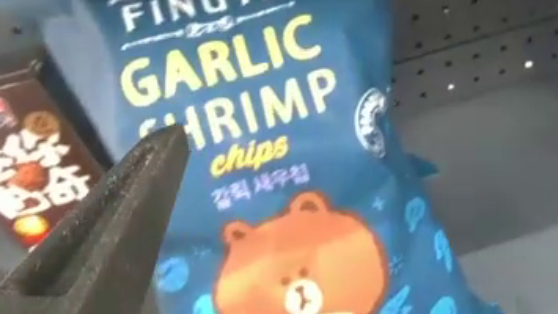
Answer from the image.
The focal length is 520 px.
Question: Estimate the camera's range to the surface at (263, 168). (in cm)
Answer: 22.7 centimeters.

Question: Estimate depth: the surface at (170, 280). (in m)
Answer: 0.260 meters.

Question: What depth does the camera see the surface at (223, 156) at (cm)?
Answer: 22.6 centimeters.

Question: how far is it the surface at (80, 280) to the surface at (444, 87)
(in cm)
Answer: 40.7 centimeters.

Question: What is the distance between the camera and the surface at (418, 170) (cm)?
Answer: 40.0 centimeters.

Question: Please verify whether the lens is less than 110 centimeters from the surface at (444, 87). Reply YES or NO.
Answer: YES.

